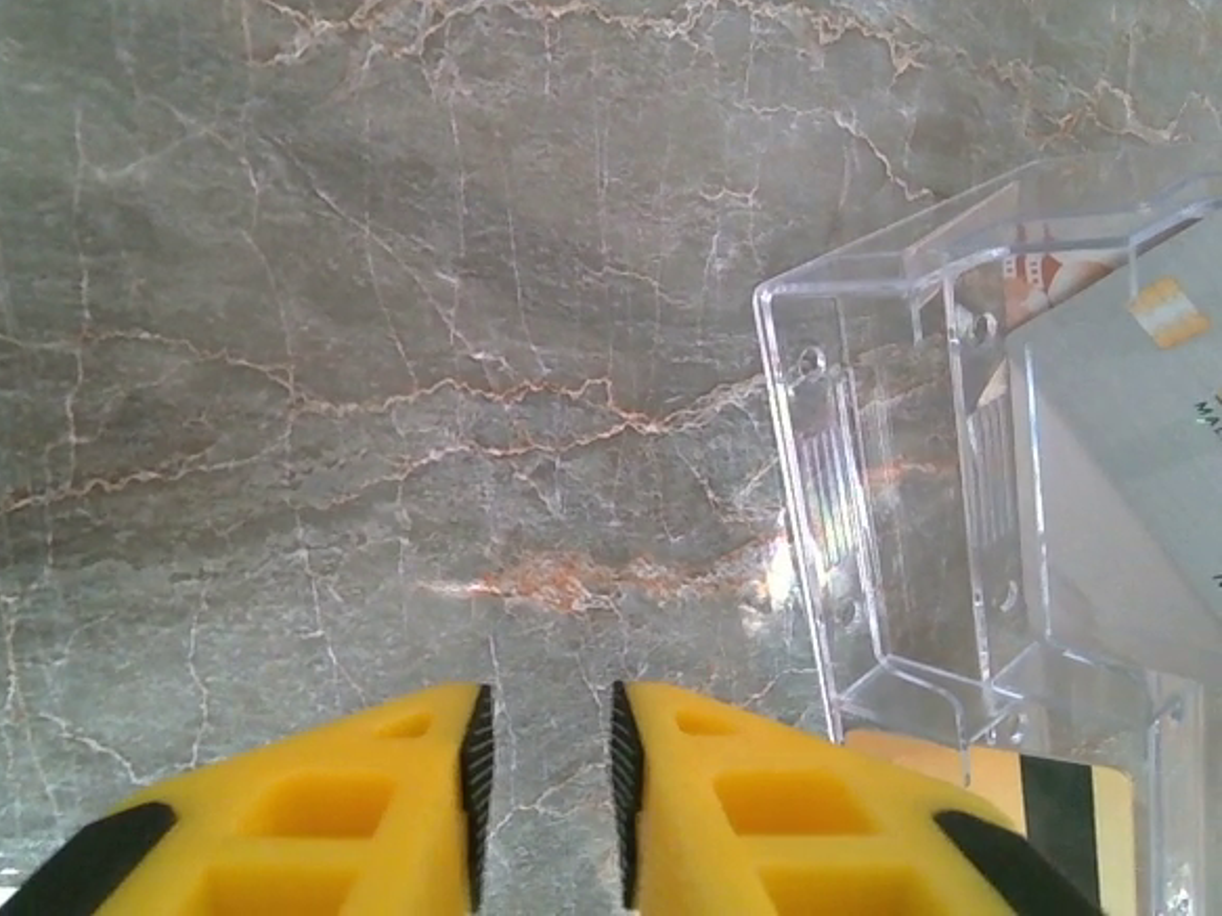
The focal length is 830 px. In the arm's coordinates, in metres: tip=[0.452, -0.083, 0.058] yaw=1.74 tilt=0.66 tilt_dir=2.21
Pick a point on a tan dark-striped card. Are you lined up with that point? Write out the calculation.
Tan dark-striped card: pixel (1107, 833)
Going straight down, the gripper lands at: (396, 598)
Gap right in the picture ≈ 0.128 m
Gap up in the picture ≈ -0.063 m
Picture right, in the arm's axes = (cos(yaw), sin(yaw)) = (cos(1.74), sin(1.74)) = (-0.168, 0.986)
Picture up, in the arm's axes = (-sin(yaw), cos(yaw)) = (-0.986, -0.168)
Move = gap right * picture right + gap up * picture up = 0.128 * (-0.168, 0.986) + (-0.063) * (-0.986, -0.168) = (0.041, 0.137) m
Target = tip + move = (0.452, -0.083) + (0.041, 0.137) = (0.493, 0.054) m
Distance to move = sqrt(0.041^2 + 0.137^2) = 0.143 m
Lined up (within 0.02 m)? 0.143 >= 0.02, so no
